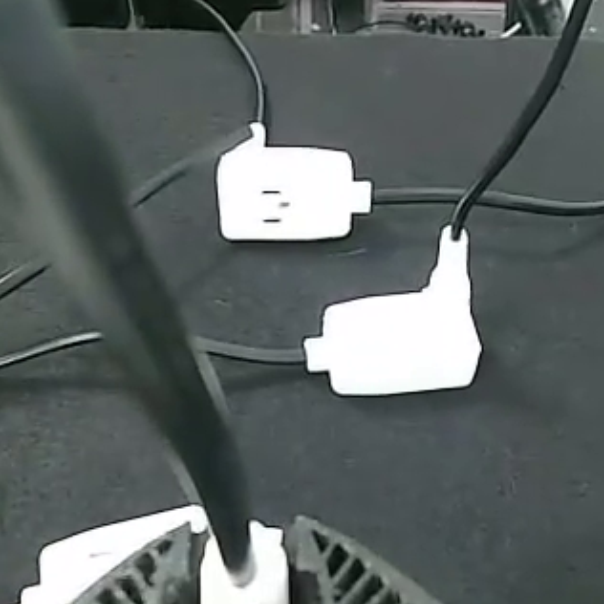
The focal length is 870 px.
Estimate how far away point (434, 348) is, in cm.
28.1
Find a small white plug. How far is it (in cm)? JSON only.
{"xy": [281, 194], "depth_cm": 31.5}
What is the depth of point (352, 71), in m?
0.39
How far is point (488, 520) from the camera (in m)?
0.27
